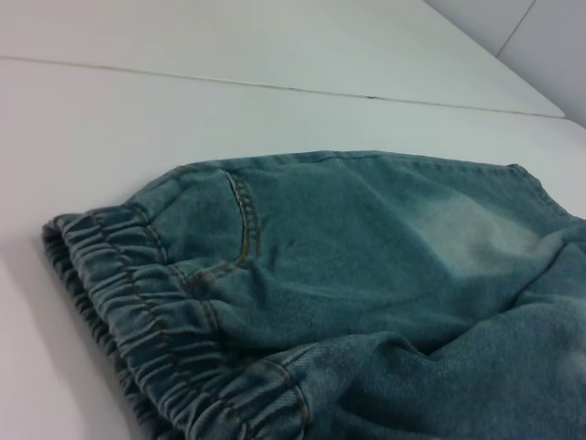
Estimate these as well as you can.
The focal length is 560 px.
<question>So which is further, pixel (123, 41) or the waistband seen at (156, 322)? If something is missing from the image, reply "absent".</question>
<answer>pixel (123, 41)</answer>
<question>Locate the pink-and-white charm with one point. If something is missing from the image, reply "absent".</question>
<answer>absent</answer>
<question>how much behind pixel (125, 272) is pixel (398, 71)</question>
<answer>18.1 inches more distance.</answer>
